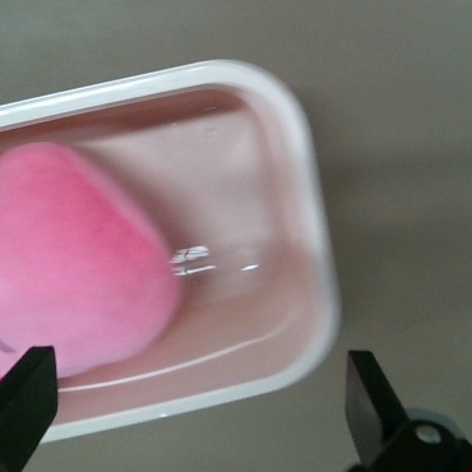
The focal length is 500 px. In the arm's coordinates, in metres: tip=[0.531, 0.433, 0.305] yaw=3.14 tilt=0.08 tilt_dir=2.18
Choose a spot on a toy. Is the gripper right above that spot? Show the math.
Toy: at (59, 262)
Spot straight below the gripper: (208, 185)
Offset right in the picture: about -0.103 m
Offset up in the picture: about -0.026 m
Picture right, in the arm's axes = (cos(yaw), sin(yaw)) = (cos(3.14), sin(3.14)) = (-1.000, 0.002)
Picture up, in the arm's axes = (-sin(yaw), cos(yaw)) = (-0.002, -1.000)
Move = offset right * picture right + offset up * picture up = -0.103 * (-1.000, 0.002) + (-0.026) * (-0.002, -1.000) = (0.103, 0.026) m
New position = tip + move = (0.531, 0.433) + (0.103, 0.026) = (0.634, 0.459) m
Distance to move = sqrt(0.103^2 + 0.026^2) = 0.106 m
Lined up (within 0.02 m)? 0.106 >= 0.02, so no
